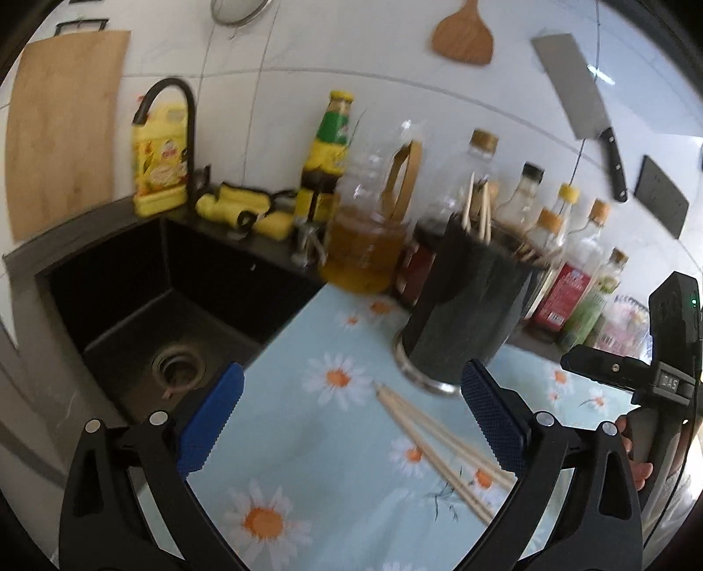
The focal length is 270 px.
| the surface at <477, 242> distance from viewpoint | 19.0 centimetres |
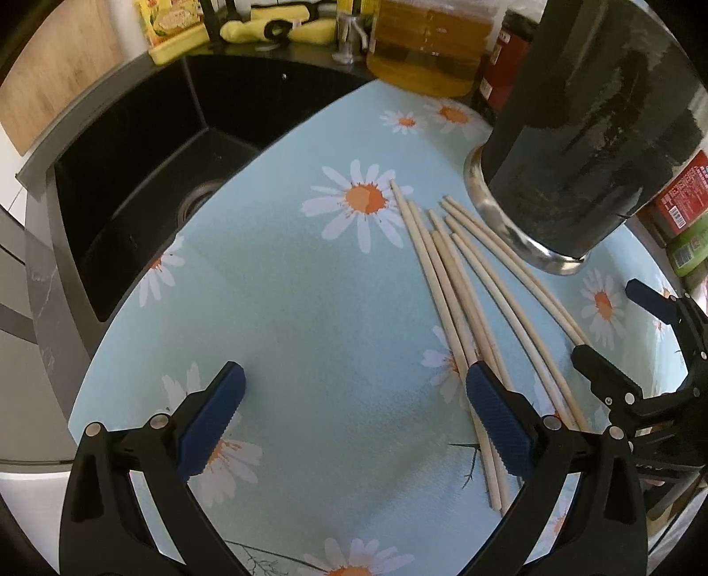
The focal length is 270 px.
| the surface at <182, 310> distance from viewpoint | 12.1 centimetres |
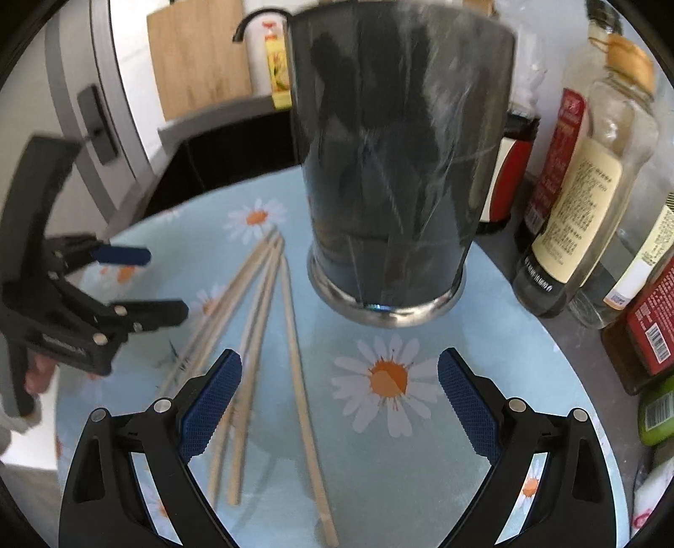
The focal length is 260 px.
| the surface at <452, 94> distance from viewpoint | 6.1 centimetres |
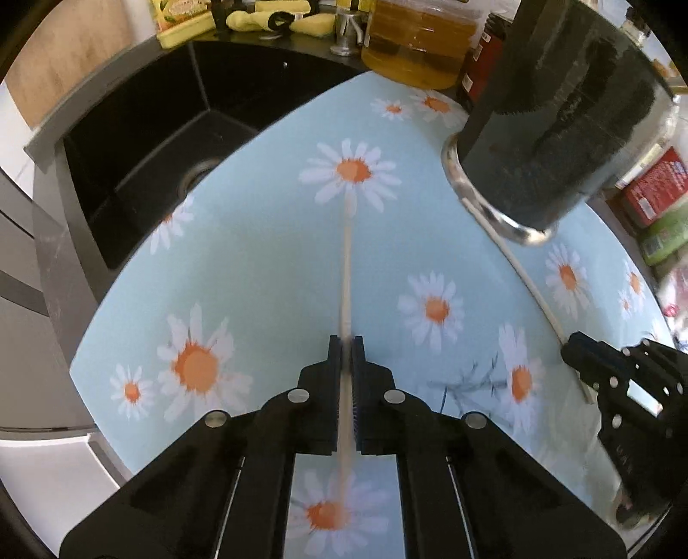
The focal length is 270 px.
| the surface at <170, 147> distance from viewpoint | 41.0 centimetres |
